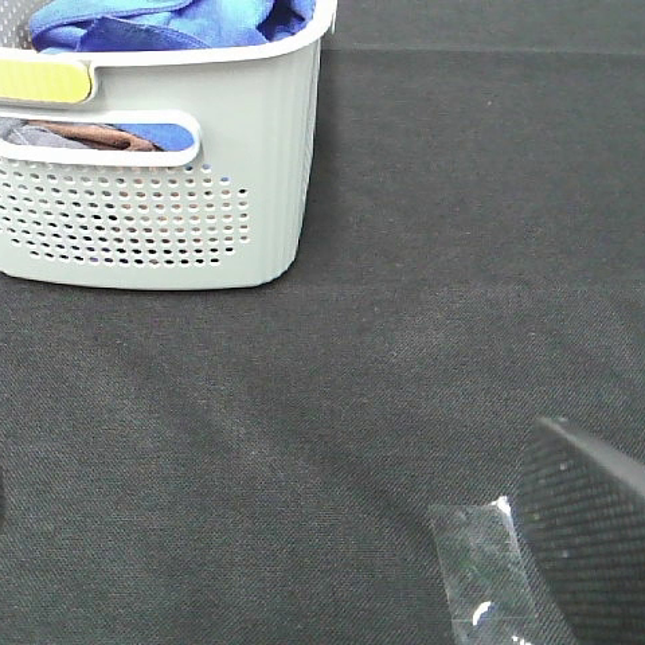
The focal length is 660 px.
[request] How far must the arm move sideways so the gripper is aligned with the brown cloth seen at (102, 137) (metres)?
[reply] left by 0.090
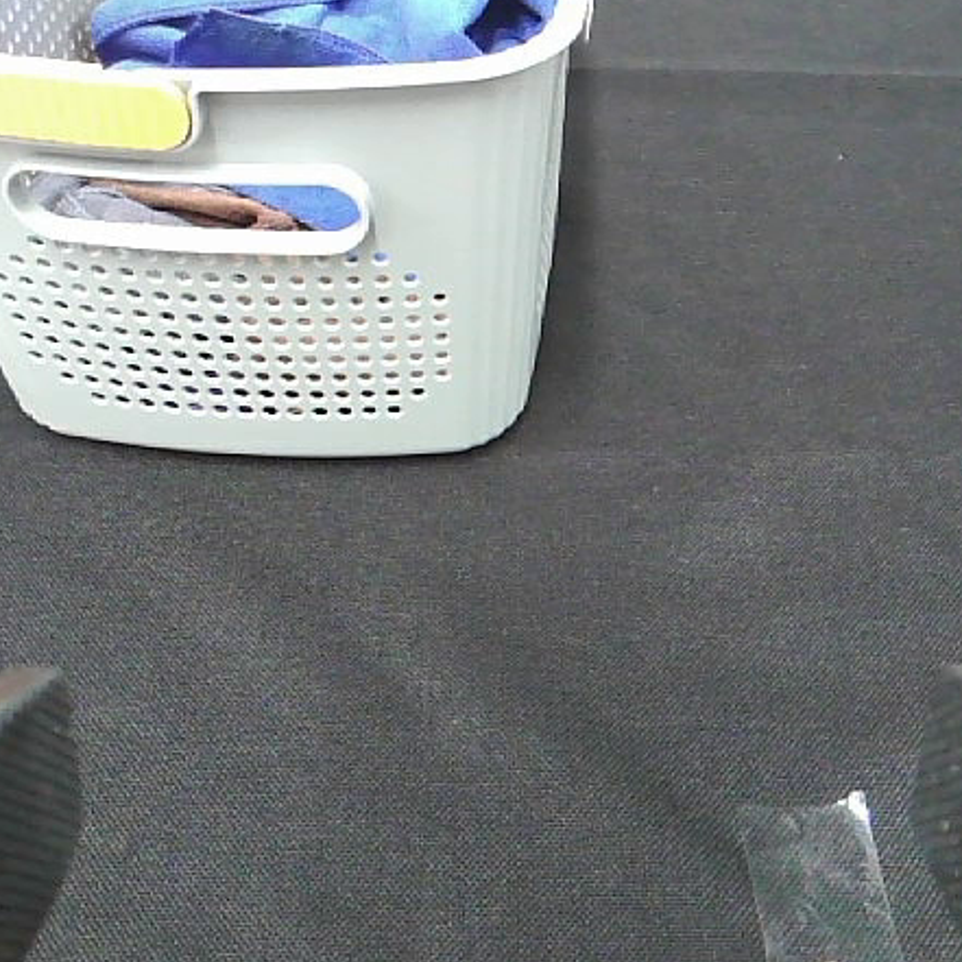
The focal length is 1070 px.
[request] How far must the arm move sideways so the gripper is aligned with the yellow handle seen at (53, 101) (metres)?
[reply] left by 0.131
